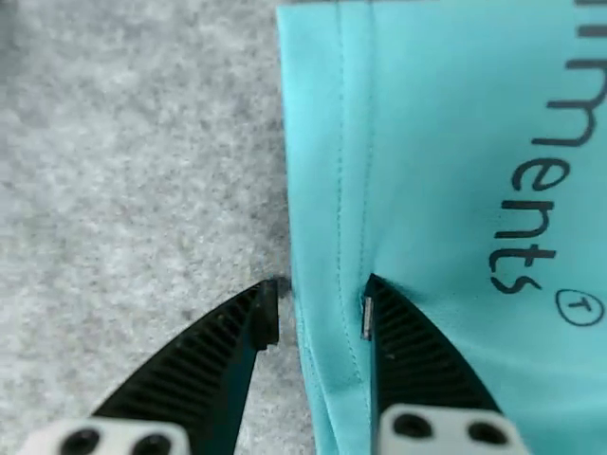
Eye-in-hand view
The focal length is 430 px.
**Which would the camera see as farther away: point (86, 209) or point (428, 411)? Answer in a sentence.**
I'd go with point (86, 209).

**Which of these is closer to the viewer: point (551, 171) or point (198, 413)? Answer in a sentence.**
The closer one is point (198, 413).

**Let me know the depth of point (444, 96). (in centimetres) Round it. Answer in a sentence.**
The depth is 10 cm.

